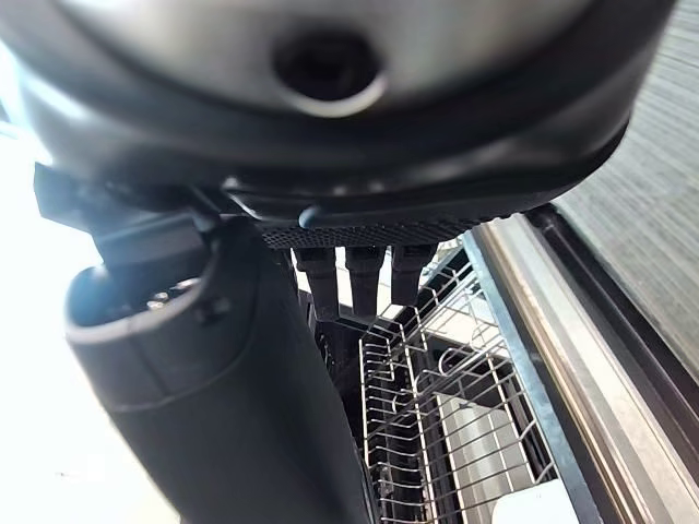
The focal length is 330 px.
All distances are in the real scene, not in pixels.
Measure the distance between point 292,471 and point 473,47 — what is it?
82mm

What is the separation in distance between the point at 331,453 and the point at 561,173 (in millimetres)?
77

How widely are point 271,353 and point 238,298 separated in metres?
0.01

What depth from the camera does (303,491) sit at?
72 millimetres

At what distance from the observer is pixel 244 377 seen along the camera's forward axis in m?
0.06

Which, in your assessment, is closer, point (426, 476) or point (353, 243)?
point (353, 243)

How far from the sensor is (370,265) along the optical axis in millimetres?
133

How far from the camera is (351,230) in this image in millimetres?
82

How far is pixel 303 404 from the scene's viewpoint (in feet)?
0.23

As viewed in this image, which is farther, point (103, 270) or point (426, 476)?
point (426, 476)

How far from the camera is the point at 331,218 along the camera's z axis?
65 millimetres

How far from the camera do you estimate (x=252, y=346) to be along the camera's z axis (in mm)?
62

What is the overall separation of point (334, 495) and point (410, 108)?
0.09 metres

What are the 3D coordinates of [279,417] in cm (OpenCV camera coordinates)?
(-1.4, 2.9, 6.6)

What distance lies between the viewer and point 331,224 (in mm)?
67

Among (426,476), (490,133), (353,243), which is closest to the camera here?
(490,133)

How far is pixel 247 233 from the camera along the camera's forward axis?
6.5 cm

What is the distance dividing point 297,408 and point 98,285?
0.145ft

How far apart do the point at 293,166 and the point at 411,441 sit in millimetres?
504

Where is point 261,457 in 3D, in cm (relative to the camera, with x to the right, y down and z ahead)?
(-1.7, 3.7, 6.6)

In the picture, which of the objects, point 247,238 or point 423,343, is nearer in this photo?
point 247,238

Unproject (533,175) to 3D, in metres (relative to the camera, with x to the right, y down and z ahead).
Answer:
(0.034, -0.018, 0.061)

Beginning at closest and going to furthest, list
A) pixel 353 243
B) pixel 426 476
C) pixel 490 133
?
pixel 490 133
pixel 353 243
pixel 426 476
